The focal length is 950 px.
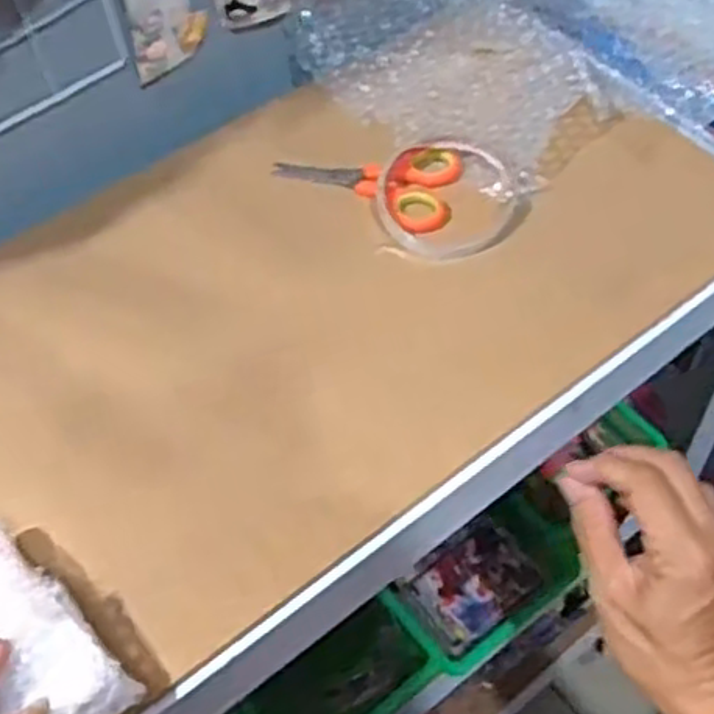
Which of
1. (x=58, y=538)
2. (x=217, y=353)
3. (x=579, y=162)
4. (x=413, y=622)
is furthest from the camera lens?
(x=413, y=622)

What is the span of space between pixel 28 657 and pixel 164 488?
4.32 inches

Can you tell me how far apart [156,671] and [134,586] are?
0.04m

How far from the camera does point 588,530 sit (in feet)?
1.61

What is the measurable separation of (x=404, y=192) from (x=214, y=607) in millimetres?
272

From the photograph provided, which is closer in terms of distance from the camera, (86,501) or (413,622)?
(86,501)

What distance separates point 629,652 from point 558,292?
0.20 metres

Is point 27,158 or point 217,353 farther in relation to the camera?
point 27,158

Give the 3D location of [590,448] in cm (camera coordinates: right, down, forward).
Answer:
(19.2, 7.5, 77.3)

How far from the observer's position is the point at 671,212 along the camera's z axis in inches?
22.09

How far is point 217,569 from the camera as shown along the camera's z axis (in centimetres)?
44.9

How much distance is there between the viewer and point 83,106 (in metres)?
0.60

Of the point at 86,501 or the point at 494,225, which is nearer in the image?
the point at 86,501

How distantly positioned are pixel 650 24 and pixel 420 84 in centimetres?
16.3

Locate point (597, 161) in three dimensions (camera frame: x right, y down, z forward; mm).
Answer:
(150, -122, 588)

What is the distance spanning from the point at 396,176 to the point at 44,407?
24.4 centimetres

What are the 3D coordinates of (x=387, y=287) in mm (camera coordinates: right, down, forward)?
(18, -40, 544)

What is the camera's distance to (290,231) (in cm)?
56.6

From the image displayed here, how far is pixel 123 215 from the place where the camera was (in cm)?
58.3

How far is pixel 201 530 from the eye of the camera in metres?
0.46

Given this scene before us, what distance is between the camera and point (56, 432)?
1.661ft

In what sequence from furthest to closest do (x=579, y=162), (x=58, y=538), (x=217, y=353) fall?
(x=579, y=162)
(x=217, y=353)
(x=58, y=538)

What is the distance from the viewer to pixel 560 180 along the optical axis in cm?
58.4
